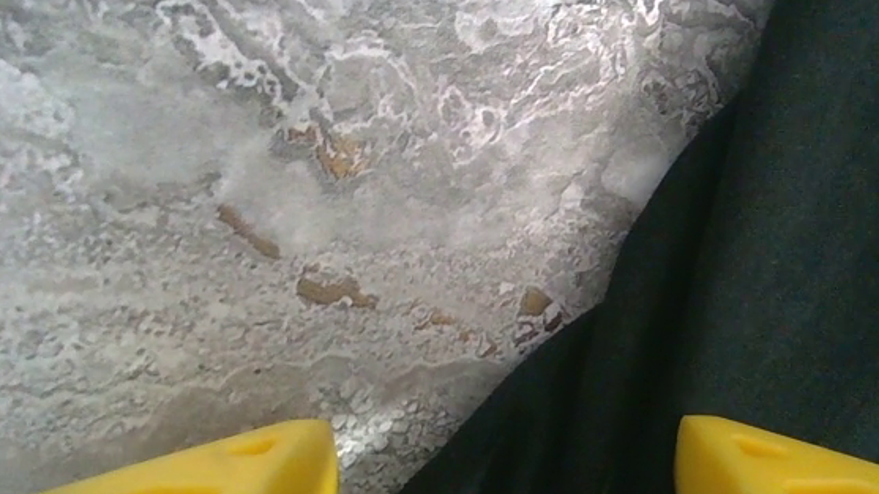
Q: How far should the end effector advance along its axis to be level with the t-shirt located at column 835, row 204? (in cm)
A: 2.4cm.
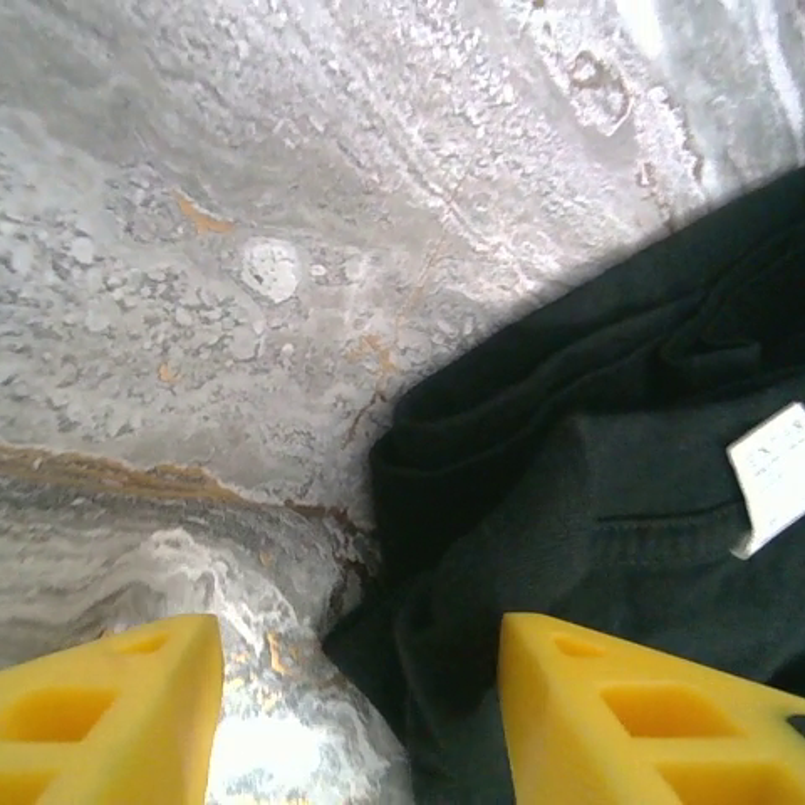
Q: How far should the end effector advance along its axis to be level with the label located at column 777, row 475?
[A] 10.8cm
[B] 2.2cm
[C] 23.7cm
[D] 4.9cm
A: [D]
